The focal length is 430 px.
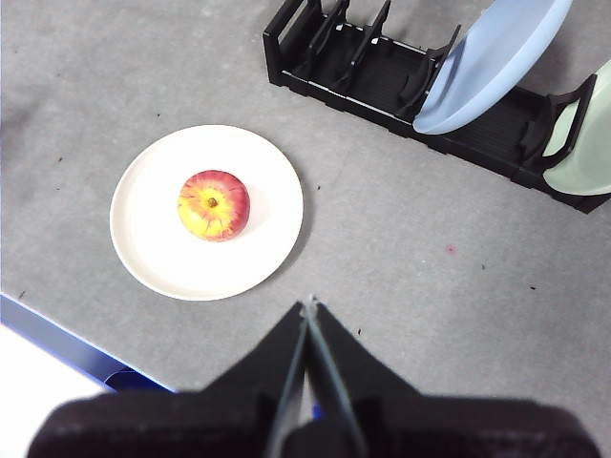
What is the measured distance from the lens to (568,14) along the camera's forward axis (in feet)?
1.90

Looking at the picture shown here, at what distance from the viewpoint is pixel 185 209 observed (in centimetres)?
40.8

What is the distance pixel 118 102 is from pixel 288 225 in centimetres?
26.8

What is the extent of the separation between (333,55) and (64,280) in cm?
40.6

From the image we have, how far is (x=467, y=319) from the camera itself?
43.7 cm

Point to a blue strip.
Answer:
(58,339)

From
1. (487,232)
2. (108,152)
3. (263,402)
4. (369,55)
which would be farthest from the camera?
(369,55)

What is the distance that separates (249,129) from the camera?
51.6cm

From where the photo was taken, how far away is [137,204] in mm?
466

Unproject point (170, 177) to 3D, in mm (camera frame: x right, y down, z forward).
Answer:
(-160, -56, 483)

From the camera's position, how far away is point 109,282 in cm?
45.0

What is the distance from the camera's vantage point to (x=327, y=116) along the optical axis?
0.52m

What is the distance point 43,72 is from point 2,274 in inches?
10.22

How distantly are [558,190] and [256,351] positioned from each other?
437 mm

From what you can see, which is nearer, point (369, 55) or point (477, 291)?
point (477, 291)

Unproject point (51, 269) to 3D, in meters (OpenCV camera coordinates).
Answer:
(-0.275, 0.044, 0.455)

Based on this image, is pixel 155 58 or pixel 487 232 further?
pixel 155 58

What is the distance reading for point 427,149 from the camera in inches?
19.90
